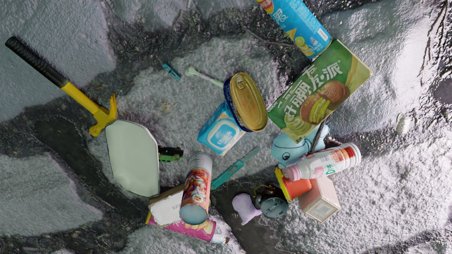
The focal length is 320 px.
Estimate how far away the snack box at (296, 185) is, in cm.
90.9
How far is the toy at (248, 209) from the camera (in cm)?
99.8
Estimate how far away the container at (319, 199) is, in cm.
92.4
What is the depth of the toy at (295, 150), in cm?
87.3
